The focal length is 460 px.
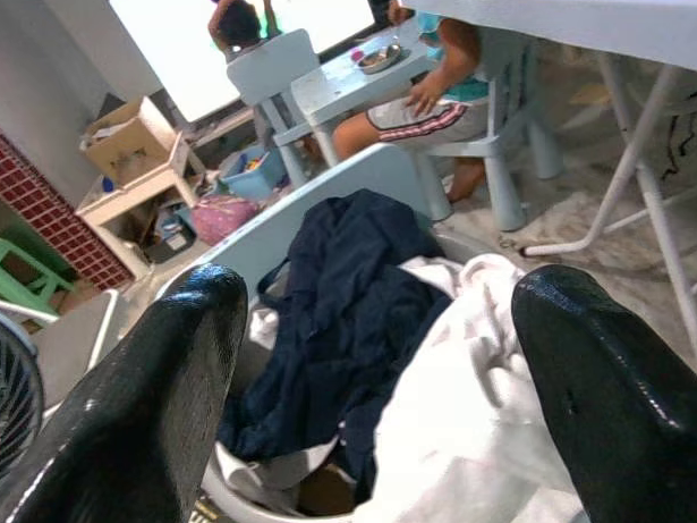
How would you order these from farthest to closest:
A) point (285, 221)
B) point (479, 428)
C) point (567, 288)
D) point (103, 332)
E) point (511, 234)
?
1. point (511, 234)
2. point (103, 332)
3. point (285, 221)
4. point (479, 428)
5. point (567, 288)

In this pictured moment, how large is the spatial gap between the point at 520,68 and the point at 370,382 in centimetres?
109.4

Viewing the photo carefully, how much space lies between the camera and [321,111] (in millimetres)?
1438

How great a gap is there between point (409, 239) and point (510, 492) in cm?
24.7

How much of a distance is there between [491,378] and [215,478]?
23.8cm

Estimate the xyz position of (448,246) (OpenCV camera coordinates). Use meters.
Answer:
(0.104, -0.015, 0.480)

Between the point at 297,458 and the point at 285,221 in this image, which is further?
the point at 285,221

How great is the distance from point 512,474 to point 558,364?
216mm

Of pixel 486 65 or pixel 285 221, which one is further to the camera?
pixel 486 65

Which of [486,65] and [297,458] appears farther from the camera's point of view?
[486,65]

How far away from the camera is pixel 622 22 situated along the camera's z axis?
1.175 feet

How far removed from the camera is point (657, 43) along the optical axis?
13.16 inches

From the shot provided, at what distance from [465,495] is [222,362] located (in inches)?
9.40

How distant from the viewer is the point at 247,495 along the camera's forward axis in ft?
1.180

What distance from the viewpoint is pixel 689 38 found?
1.004ft

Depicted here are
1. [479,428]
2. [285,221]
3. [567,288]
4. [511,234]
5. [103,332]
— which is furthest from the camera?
[511,234]

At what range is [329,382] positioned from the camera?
0.419 meters

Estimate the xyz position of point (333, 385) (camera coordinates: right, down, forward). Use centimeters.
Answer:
(-1.4, 11.3, 41.9)

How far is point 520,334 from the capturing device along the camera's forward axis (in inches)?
4.03

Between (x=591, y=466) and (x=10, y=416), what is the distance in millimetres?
650

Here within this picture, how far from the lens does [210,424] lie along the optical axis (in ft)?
0.271

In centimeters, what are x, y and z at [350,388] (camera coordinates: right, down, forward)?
(0.2, 11.7, 42.1)

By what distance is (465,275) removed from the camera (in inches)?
15.92
